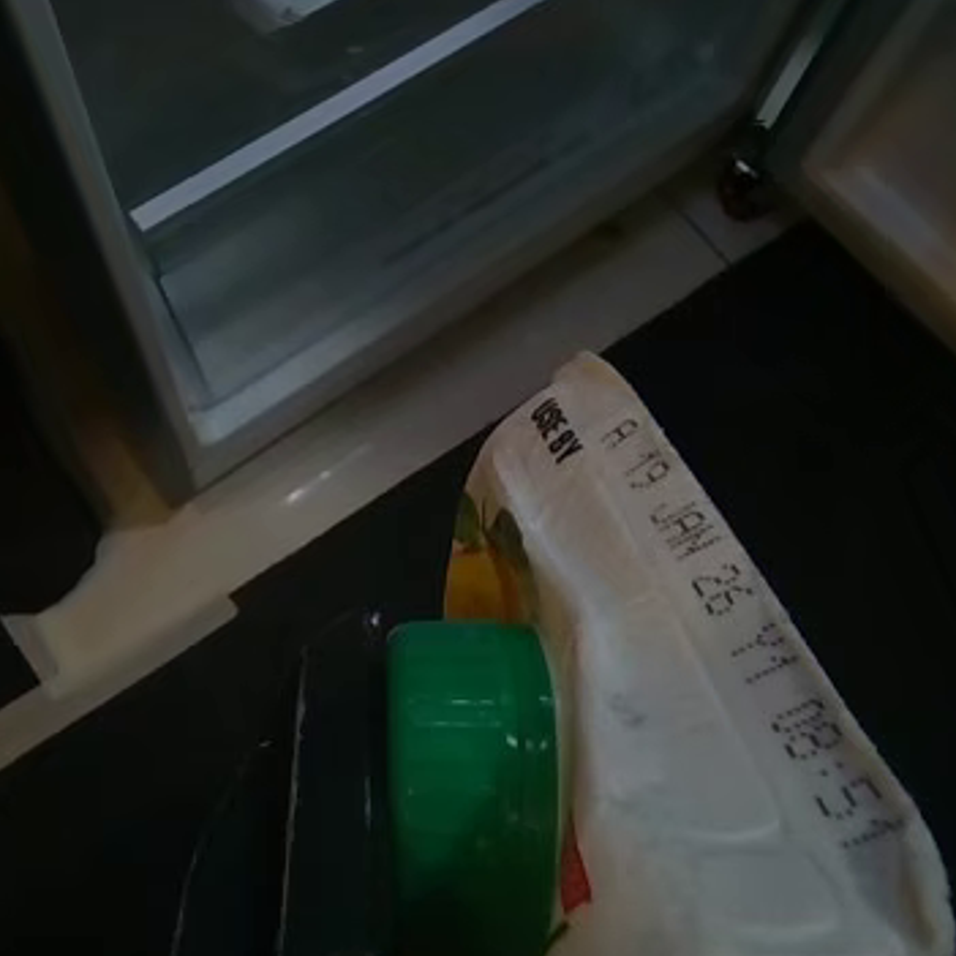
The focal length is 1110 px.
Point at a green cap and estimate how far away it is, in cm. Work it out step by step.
Position in the image: (469, 687)
Edges: (390, 802), (556, 802)
Apparent size = 556 - 390 = 166 px
True size: about 1.2 cm
Distance from the camera = focal length * true size / apparent size = 1110 * 1.2 / 166 = 8.0 cm
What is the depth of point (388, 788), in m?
0.079
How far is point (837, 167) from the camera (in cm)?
75.6
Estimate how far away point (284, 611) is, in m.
0.712
